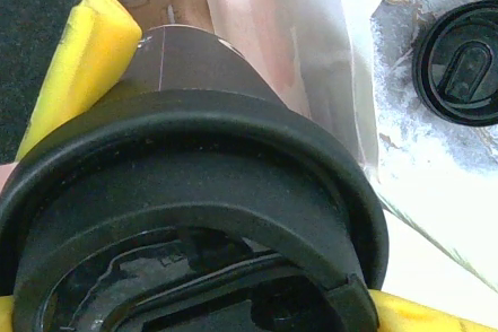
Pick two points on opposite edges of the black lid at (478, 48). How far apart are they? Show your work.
Physical span ≈ 8.9 cm
Endpoints: (478, 2), (478, 125)
Apparent span = 125 − 2 = 123 px
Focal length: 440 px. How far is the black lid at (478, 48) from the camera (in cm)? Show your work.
Distance from the camera = focal length × physical span / apparent span = 440 × 8.9 / 123 = 31.8 cm
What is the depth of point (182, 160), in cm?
7.5
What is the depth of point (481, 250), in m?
0.369
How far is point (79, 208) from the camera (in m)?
0.074
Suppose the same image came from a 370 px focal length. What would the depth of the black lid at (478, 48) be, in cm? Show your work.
Distance from the camera = focal length × physical span / apparent span = 370 × 8.9 / 123 = 26.8 cm
